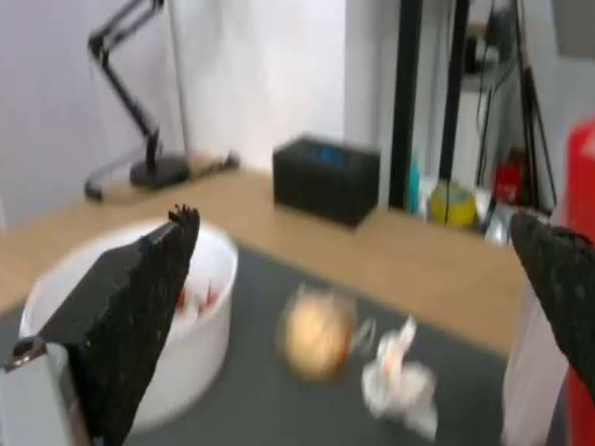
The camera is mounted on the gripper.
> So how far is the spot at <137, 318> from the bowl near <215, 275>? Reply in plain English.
Somewhere around 0.431 m.
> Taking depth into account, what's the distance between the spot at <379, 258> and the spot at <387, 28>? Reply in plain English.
I'd say 0.483 m.
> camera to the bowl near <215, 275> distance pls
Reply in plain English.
The camera is 0.516 m from the bowl near <215, 275>.
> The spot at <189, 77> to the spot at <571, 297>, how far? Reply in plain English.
1.104 m or so.
